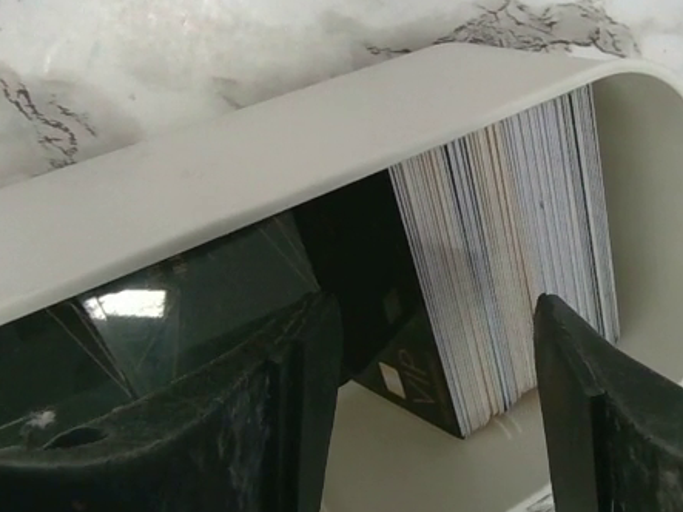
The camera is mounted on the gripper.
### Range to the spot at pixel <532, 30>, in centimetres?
21.0 centimetres.

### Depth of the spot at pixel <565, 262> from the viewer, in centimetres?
17.3 centimetres.

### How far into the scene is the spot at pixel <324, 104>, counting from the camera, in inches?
6.5 inches.

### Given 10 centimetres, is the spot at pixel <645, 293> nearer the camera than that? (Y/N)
N.

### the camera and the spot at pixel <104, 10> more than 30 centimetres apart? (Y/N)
N.

